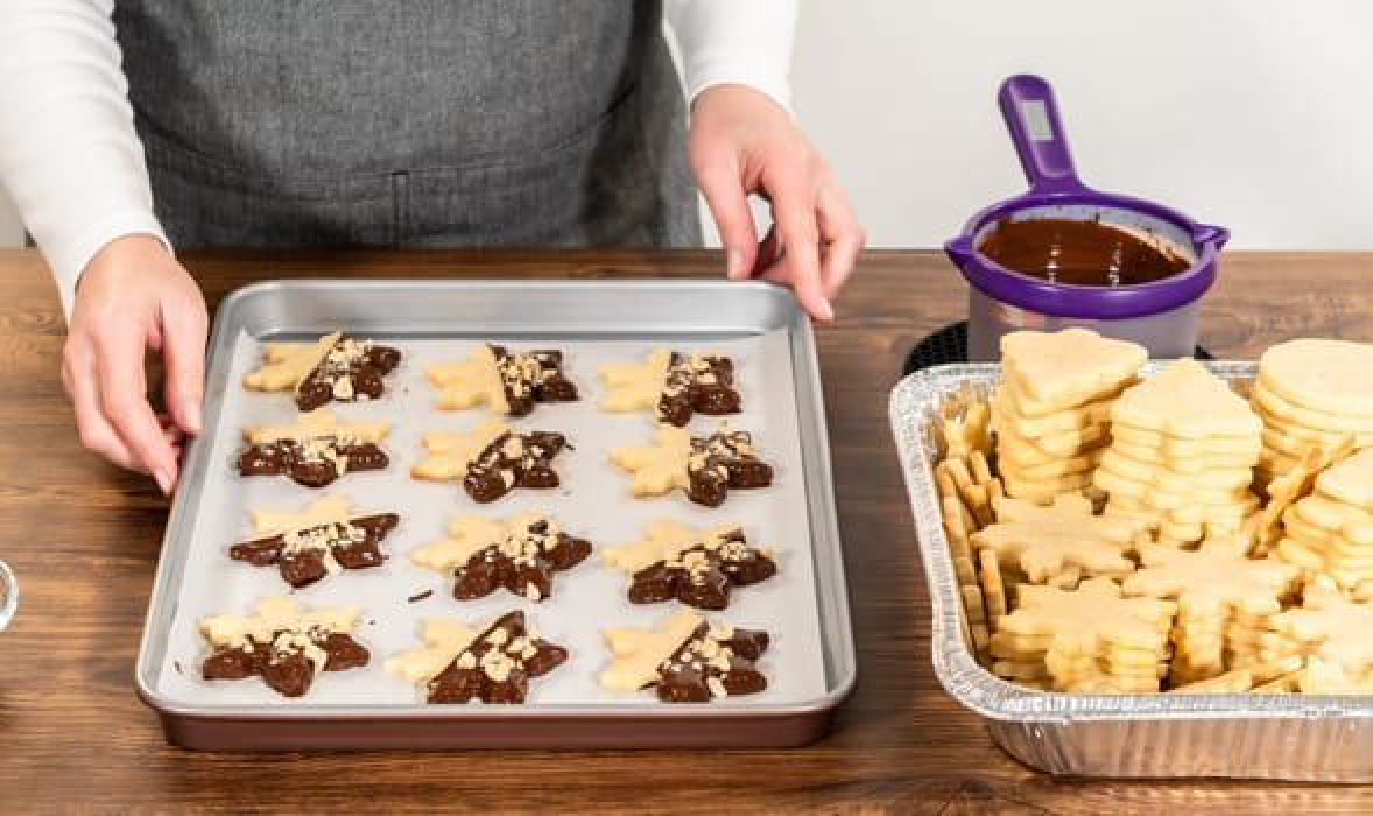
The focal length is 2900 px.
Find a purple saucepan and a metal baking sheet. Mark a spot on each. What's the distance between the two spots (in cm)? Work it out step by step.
Purple saucepan: at (1082, 206), depth ≈ 153.9 cm
Metal baking sheet: at (572, 504), depth ≈ 149.7 cm
Offset in the image plane ≈ 31.2 cm
Depth offset = 153.9 - 149.7 = 4.2 cm
Total distance = sqrt(offset in the image plane^2 + depth offset^2) = sqrt(31.2^2 + 4.2^2) = 31.5 cm
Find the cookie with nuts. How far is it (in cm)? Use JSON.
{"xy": [479, 660], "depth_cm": 135.5}
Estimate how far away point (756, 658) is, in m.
1.380
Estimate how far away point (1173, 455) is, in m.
1.340
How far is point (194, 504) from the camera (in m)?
1.474
